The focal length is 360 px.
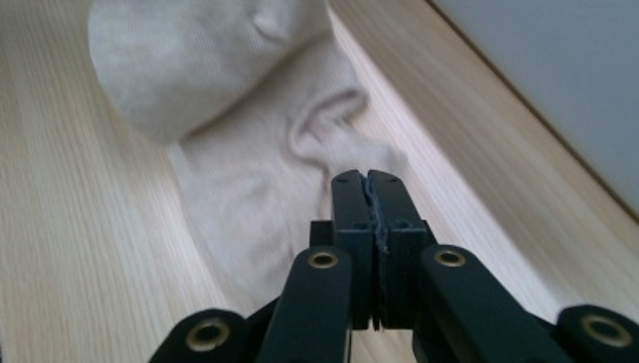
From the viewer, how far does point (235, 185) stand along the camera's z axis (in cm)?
14.7

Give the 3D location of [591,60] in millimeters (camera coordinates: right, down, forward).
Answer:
(89, -40, 114)

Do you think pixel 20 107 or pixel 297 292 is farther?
pixel 20 107

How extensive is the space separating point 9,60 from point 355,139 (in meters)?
0.175

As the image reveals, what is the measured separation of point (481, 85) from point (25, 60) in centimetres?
21.9

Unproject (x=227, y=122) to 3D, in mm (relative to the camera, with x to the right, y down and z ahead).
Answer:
(-39, -25, 156)

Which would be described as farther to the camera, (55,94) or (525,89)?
(55,94)

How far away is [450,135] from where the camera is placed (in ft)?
0.498

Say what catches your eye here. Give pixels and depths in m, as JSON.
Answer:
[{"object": "sock", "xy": [230, 117], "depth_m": 0.157}]

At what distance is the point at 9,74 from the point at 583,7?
0.241 meters

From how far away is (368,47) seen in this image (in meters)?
0.173

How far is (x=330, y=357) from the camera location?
0.150 feet

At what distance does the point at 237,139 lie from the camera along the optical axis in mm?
152

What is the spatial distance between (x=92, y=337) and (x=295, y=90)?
120mm

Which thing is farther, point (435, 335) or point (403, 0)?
point (403, 0)

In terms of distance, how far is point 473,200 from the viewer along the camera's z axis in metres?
0.140

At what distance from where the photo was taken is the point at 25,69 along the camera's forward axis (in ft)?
0.583

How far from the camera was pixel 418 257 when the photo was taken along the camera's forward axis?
0.068 m
